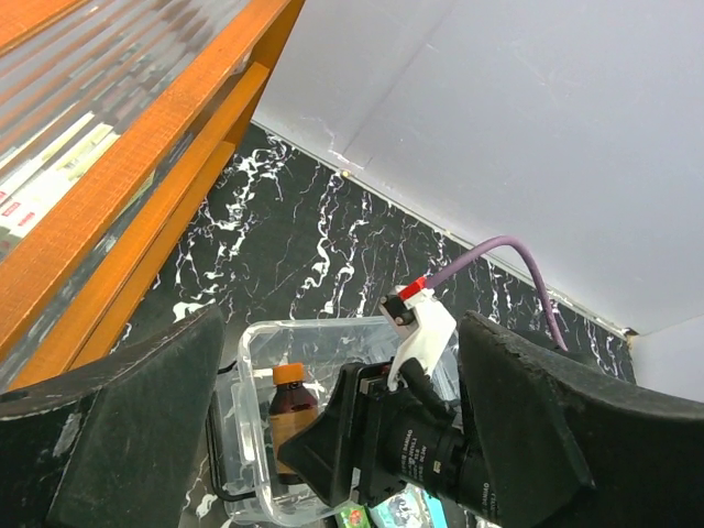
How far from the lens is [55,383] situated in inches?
3.27

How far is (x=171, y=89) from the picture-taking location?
23.7cm

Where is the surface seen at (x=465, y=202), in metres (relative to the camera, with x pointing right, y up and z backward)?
(0.217, 0.114, -0.768)

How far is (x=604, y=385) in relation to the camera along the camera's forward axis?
82 millimetres

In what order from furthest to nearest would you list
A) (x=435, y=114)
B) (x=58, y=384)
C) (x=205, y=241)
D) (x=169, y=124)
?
1. (x=435, y=114)
2. (x=205, y=241)
3. (x=169, y=124)
4. (x=58, y=384)

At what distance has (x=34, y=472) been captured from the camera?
0.198 feet

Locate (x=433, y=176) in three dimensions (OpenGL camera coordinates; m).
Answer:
(0.154, 0.155, -0.739)

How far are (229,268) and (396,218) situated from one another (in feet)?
1.060

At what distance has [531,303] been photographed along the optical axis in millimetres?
817

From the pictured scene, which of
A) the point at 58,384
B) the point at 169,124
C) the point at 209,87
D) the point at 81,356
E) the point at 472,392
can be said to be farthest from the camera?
the point at 81,356

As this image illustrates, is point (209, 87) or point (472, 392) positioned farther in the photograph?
point (209, 87)

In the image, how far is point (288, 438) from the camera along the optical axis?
352 millimetres

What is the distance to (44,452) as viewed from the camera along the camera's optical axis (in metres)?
0.062

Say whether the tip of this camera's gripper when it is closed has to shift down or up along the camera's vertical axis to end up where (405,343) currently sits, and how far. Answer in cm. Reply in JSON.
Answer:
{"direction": "down", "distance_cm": 3.5}

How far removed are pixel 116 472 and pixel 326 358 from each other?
463 millimetres

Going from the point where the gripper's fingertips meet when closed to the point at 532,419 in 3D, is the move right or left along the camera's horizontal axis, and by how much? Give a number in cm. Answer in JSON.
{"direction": "right", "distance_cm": 4.1}

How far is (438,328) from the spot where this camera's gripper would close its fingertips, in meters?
0.173

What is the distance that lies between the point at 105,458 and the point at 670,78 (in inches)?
28.87

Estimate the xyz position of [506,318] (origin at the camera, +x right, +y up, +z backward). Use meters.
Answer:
(0.286, -0.091, -0.758)

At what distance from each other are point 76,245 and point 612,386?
0.603ft

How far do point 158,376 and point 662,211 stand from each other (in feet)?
2.779

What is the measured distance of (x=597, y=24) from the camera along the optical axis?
530 mm

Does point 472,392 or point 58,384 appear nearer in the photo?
point 58,384

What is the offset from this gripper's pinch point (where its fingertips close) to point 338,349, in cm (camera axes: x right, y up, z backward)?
(-0.5, -7.9, -36.5)

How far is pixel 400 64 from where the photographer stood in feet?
1.996

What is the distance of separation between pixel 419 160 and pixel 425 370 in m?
0.497
